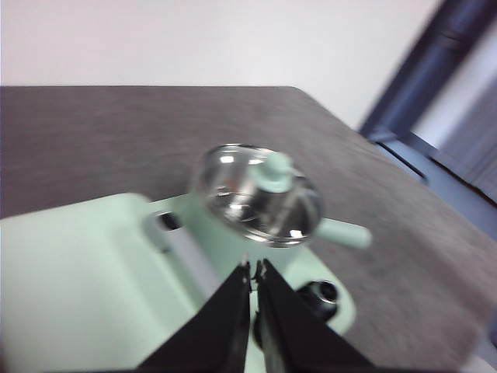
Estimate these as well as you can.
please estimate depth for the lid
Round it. 42 cm
